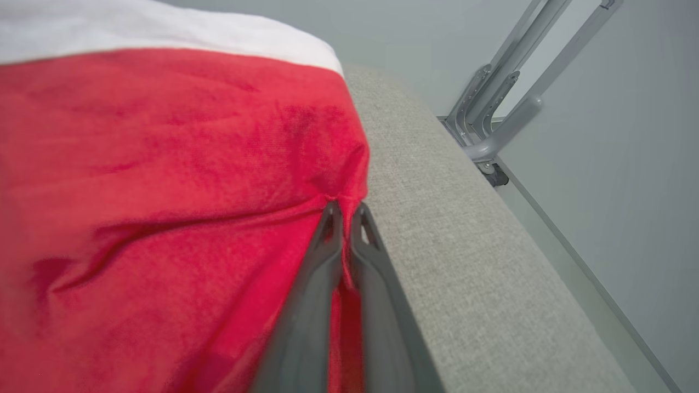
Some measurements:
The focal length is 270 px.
Give me the range from the camera to pixel (597,39). (in centimeters) Digits only. 40.0
depth of pixel (640,192)
(in centimeters) Digits only. 38.7
depth of pixel (472,187)
(in centimeters) Digits only. 18.8
How far back from pixel (505,304) is pixel (412,22) along the optical axis? (in centimeters) Digits only. 34.9
depth of pixel (585,256)
(in centimeters) Digits only. 47.2
Depth of pixel (445,372) from the viewer? (in centimeters) Digits only. 10.9
